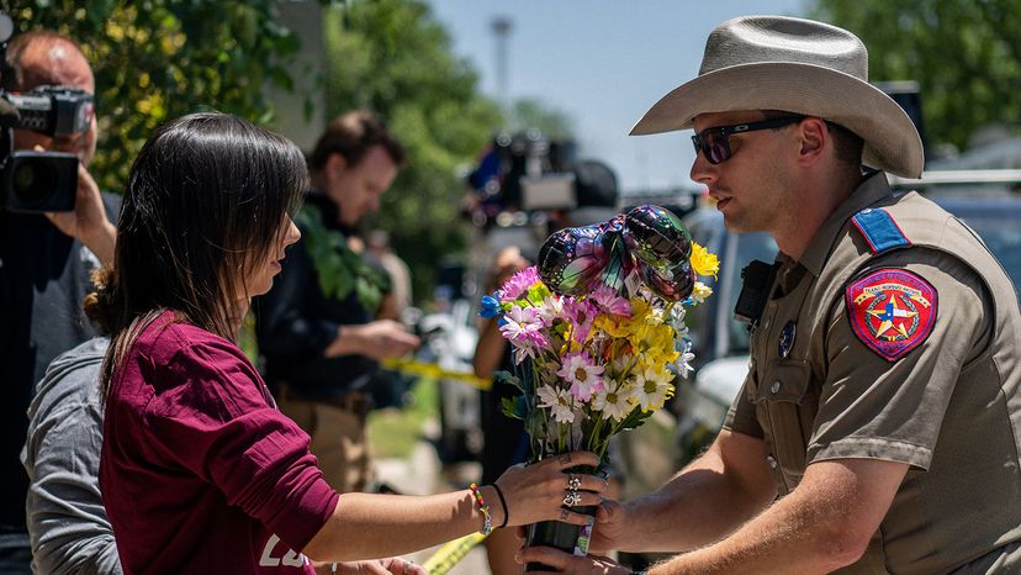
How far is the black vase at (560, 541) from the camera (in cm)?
265.2
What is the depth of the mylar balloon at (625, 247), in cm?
255.1
